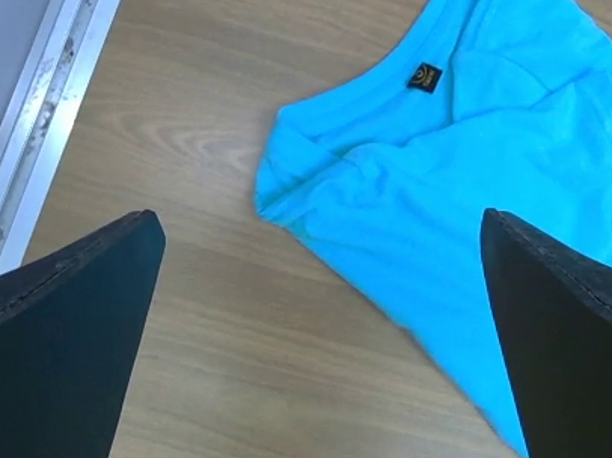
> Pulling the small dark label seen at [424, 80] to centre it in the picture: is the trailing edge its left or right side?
right
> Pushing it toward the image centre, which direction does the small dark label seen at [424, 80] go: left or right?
left
